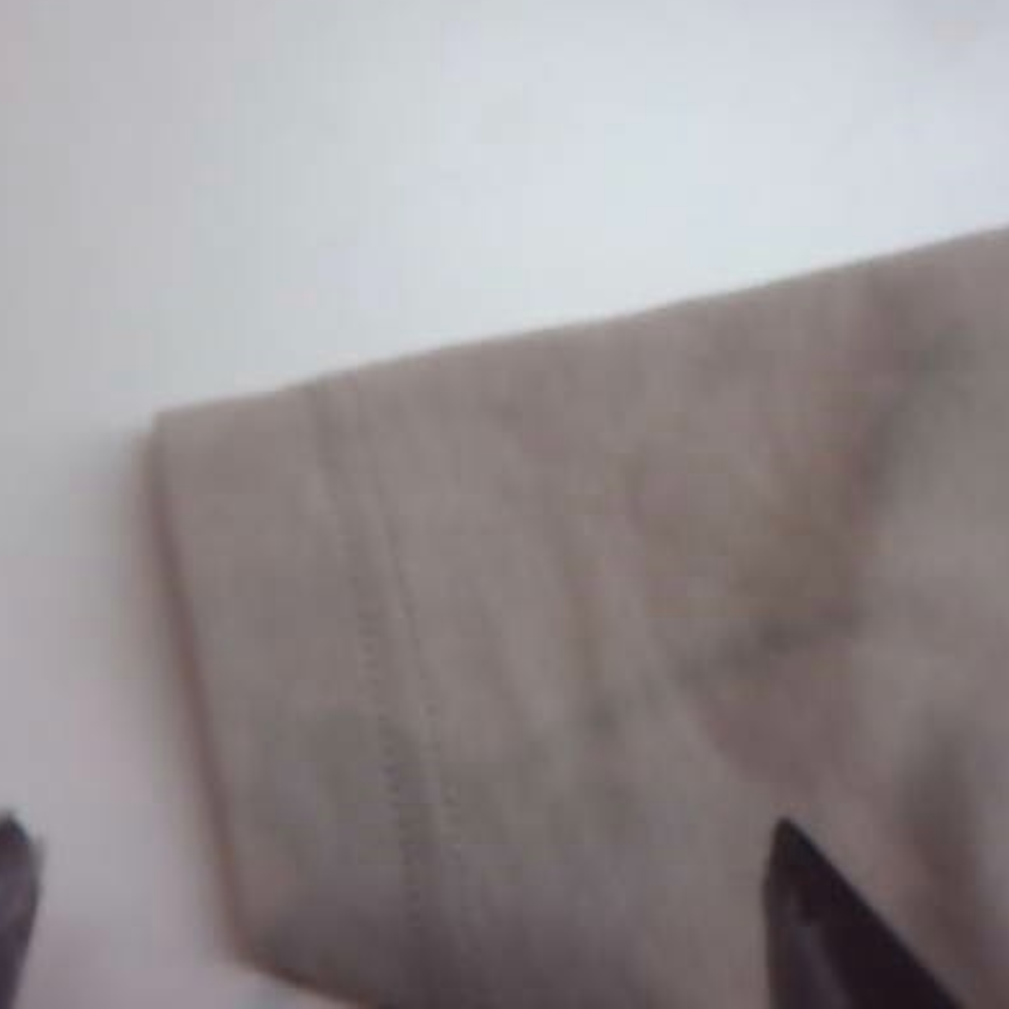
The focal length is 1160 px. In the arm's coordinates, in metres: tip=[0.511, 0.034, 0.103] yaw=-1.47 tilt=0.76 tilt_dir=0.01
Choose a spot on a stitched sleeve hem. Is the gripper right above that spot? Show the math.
Stitched sleeve hem: at (392, 724)
Where the gripper would land: (388, 796)
Offset right in the image ≈ 0.000 m
Offset up in the image ≈ 0.008 m
Image right, in the arm's axes = (cos(yaw), sin(yaw)) = (cos(-1.47), sin(-1.47)) = (0.101, -0.995)
Image up, in the arm's axes = (-sin(yaw), cos(yaw)) = (0.995, 0.101)
Move = offset right × image right + offset up × image up = 0.000 × (0.101, -0.995) + 0.008 × (0.995, 0.101) = (0.008, 0.001) m
New position = tip + move = (0.511, 0.034) + (0.008, 0.001) = (0.519, 0.035) m
Distance to move = √(0.008² + 0.001²) = 0.008 m
Lined up (within 0.02 m)? 0.008 < 0.02, so yes
